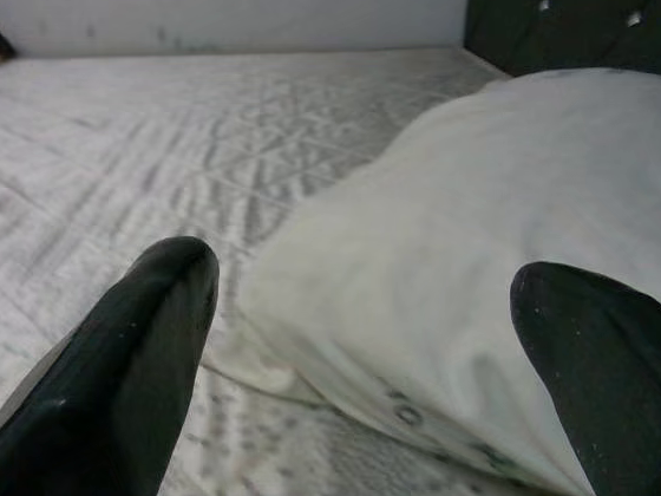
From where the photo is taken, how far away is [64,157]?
28.78 inches

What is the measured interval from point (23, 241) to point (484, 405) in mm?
524

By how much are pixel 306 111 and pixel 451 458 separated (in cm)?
71.8

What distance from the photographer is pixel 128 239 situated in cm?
53.2

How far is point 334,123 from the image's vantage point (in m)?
0.84

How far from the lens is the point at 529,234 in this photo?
26.1 cm

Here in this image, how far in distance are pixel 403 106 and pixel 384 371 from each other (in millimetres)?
746

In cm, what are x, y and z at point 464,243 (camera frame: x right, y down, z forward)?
(7.6, -0.2, 27.0)

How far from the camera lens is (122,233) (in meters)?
0.55

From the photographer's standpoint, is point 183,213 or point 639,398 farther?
point 183,213

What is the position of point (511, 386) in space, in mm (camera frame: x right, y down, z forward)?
(83, 63, 217)

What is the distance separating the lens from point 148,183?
65.0 cm

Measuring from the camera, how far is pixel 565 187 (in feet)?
0.94

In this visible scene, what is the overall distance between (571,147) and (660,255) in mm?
116

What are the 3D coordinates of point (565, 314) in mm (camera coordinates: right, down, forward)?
(42, 12, 84)

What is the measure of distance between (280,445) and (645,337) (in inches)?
11.26

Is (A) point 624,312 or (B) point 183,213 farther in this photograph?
(B) point 183,213

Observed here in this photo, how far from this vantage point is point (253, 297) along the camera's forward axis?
34.4cm

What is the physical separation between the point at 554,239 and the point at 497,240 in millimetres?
29

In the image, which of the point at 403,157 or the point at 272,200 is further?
the point at 272,200

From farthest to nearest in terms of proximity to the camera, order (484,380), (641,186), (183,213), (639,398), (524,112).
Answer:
1. (183,213)
2. (524,112)
3. (641,186)
4. (484,380)
5. (639,398)

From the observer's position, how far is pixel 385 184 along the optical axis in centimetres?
34.1

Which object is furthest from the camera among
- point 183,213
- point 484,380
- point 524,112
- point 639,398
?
point 183,213
